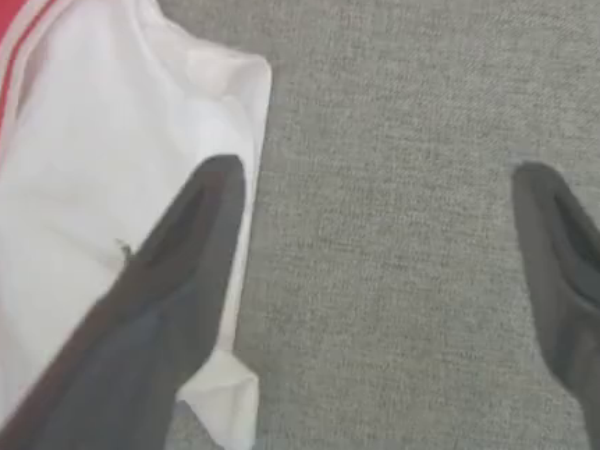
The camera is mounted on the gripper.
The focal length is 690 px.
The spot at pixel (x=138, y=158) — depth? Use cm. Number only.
19.5
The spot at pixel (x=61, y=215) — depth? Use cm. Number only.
19.8
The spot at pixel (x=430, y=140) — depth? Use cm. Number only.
19.6
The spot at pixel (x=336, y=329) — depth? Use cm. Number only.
20.1
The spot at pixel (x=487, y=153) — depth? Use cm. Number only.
19.5
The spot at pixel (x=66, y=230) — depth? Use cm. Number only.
19.8
